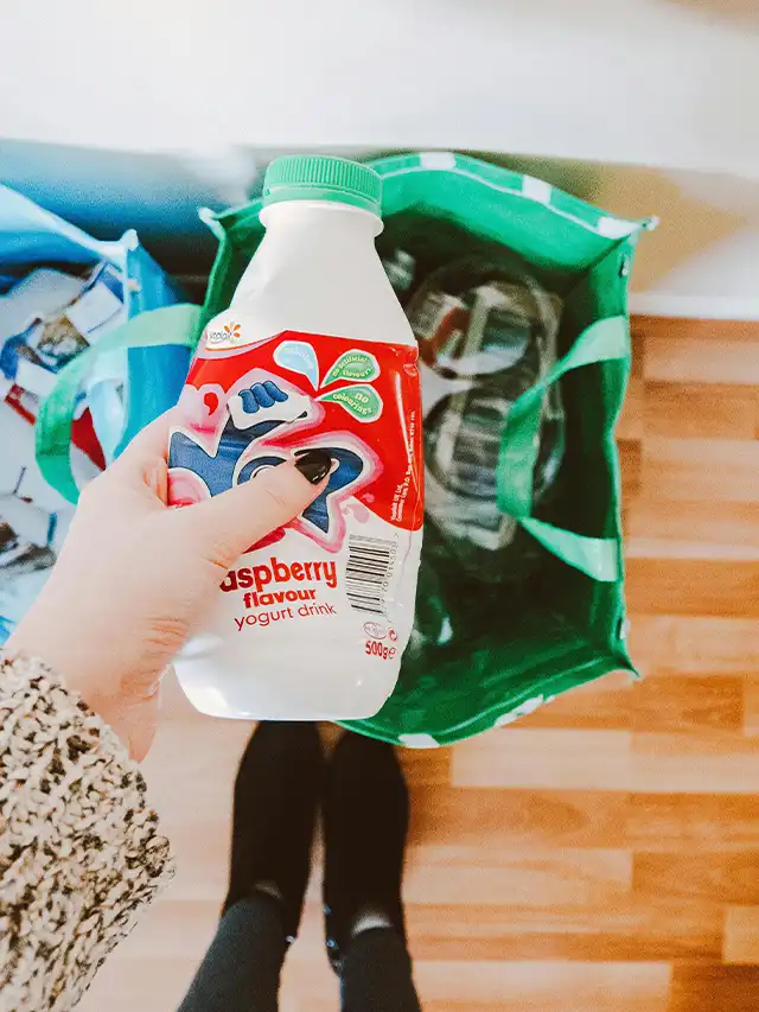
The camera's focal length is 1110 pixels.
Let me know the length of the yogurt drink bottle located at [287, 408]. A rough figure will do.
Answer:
around 18 cm
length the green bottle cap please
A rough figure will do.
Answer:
around 4 cm
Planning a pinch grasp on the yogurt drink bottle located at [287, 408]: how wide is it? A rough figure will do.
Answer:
around 8 cm
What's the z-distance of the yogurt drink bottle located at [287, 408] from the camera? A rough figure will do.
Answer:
around 36 cm
